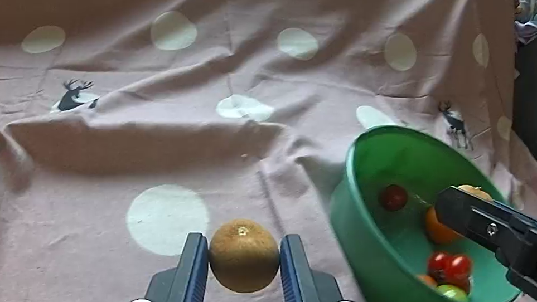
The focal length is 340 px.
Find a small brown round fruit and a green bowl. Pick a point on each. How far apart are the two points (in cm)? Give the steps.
Small brown round fruit: at (245, 258), depth ≈ 11.0 cm
Green bowl: at (387, 248), depth ≈ 19.9 cm
Offset in the image plane ≈ 9.2 cm
Depth offset = 19.9 − 11.0 = 8.9 cm
Straight-line distance = √(offset in the image plane² + depth offset²) = √(9.2² + 8.9²) = 12.8 cm
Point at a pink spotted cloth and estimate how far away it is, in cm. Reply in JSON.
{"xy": [93, 87], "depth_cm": 37.0}
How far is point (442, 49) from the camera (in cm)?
54.0
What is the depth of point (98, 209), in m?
0.26
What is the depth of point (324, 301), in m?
0.08
